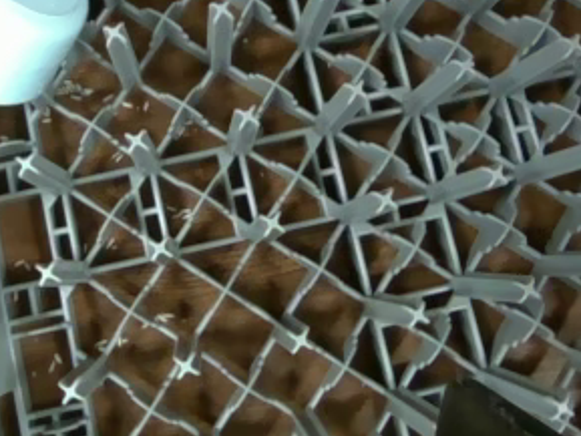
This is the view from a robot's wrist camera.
point x=9, y=117 distance from lens: 14.3 inches
viewer distance to point x=204, y=304: 14.7 inches
estimated depth of point x=567, y=332: 15.7 inches
